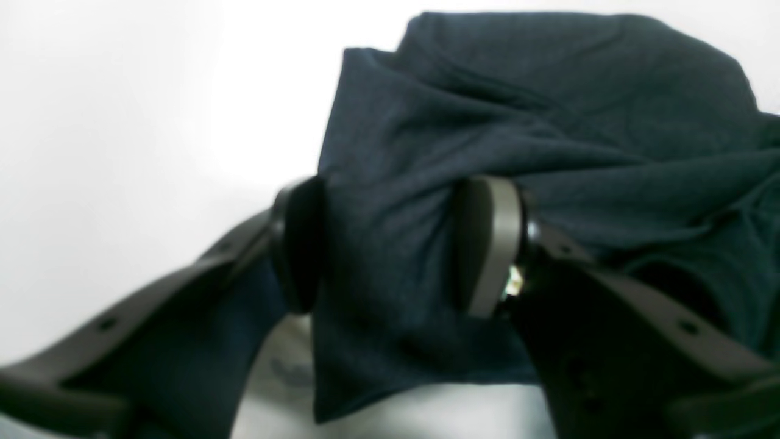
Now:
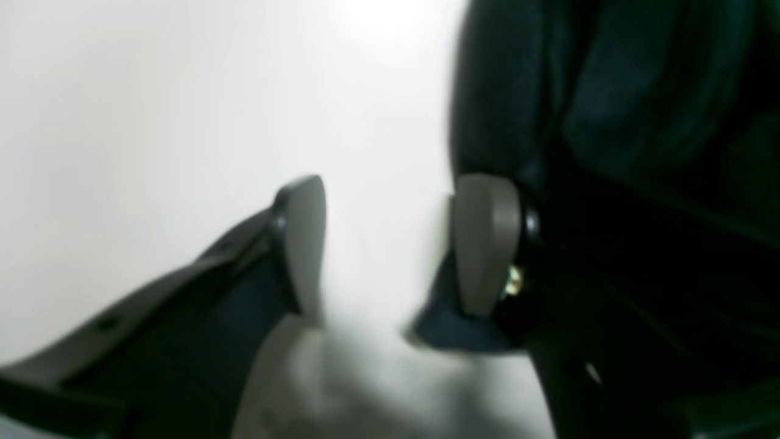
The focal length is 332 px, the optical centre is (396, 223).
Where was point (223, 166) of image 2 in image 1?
[81, 234]
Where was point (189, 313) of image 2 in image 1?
on the gripper
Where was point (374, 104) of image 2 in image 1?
[219, 187]
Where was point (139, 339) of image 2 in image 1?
on the gripper
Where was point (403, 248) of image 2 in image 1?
hidden
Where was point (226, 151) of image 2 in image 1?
[81, 222]
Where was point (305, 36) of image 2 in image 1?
[141, 127]
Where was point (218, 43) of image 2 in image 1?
[54, 129]
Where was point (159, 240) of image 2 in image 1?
[31, 292]
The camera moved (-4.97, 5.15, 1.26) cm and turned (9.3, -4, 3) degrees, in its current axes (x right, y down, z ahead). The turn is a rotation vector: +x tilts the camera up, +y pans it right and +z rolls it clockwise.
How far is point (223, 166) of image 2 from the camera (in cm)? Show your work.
Match in image 1: (81, 234)
Lens distortion: small
Without the rotation = (81, 234) rotated by (-9.3, 4, -3) degrees = (119, 302)
Shift in y = 302 - 166 = 136 px
Pixels from centre = 302 - 223 = 79 px
Depth = (focal length * move down - pixels from centre * move ahead) / shift = (332 * 5.15 - 79 * 1.26) / 136 = (1709.8 - 99.54) / 136 = 1610.26 / 136 = 11.8 cm
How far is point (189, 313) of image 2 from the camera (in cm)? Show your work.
Match in image 1: it moves with the camera, so can't triangulate
Estimated depth ≈ 6.2 cm
